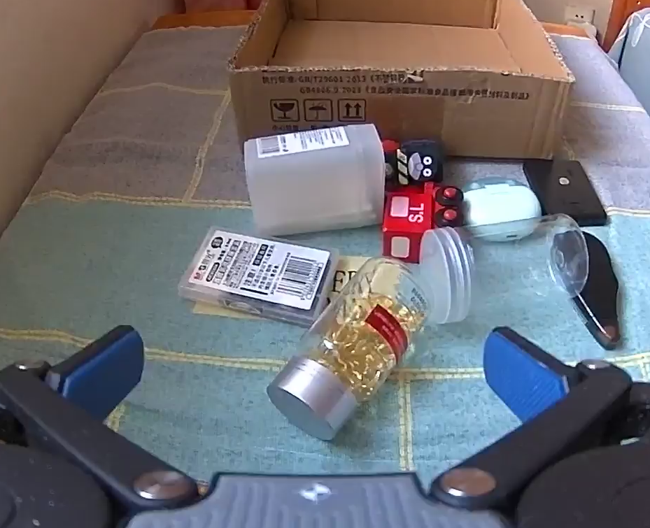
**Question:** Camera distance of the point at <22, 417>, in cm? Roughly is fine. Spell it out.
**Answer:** Eight centimetres.

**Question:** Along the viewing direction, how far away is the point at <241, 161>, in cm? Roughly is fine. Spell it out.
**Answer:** Thirty-nine centimetres.

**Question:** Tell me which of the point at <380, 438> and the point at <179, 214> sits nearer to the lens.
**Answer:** The point at <380, 438>.

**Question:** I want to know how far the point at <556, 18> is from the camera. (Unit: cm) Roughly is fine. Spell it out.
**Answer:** One hundred seventeen centimetres.

